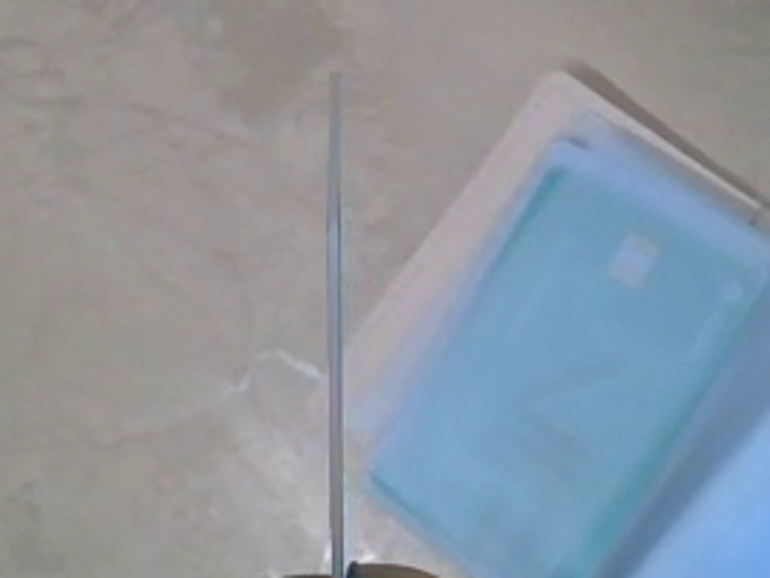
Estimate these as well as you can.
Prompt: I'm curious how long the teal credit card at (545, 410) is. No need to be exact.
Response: 10 cm.

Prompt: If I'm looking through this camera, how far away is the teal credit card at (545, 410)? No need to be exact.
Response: 25 cm.

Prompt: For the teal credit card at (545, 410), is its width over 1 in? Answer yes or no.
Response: Yes.

